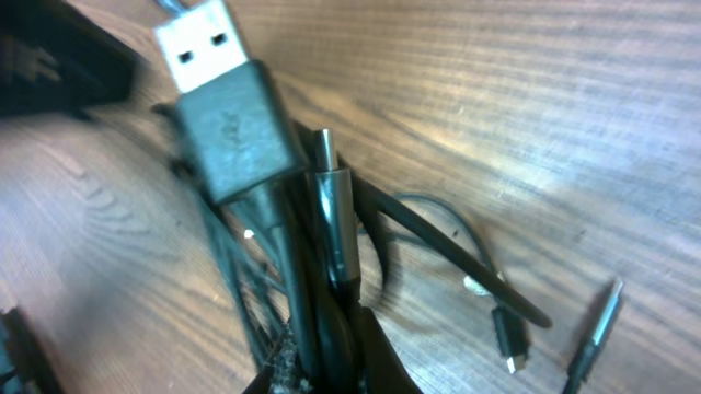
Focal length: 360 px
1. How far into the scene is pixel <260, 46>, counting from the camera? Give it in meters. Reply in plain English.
In camera coordinates, pixel <260, 46> has a depth of 0.254 m.
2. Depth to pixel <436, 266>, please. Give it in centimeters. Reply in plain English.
The distance from the camera to pixel <436, 266> is 18.1 cm.
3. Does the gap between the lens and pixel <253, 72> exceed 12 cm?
no
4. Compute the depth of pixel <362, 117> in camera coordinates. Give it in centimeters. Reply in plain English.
The camera sees pixel <362, 117> at a depth of 20.9 cm.
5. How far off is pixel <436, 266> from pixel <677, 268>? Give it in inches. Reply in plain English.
The real-world distance between pixel <677, 268> and pixel <436, 266> is approximately 3.7 in.
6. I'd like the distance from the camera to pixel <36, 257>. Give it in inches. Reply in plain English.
Pixel <36, 257> lies at roughly 16.4 in from the camera.
